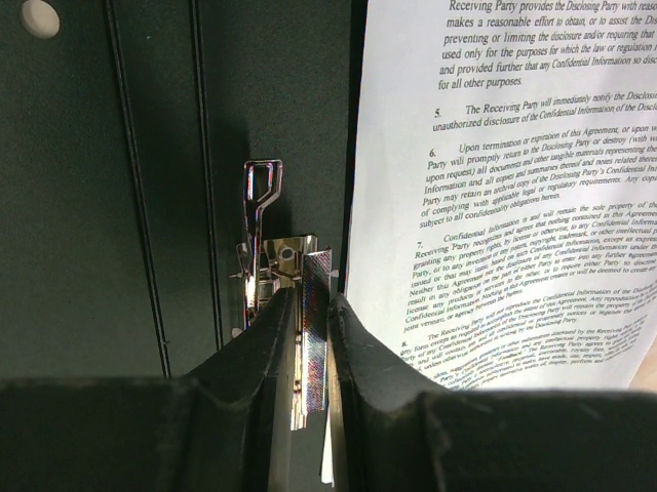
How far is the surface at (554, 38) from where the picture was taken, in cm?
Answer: The depth is 14.7 centimetres.
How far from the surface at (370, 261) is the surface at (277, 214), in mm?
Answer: The distance is about 40 millimetres.
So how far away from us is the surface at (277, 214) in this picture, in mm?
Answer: Close to 143 millimetres.
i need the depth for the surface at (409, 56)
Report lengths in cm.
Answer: That's 13.0 centimetres.
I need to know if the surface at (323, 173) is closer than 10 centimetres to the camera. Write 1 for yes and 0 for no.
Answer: 0
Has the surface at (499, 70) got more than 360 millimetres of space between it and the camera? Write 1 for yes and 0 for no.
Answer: 0
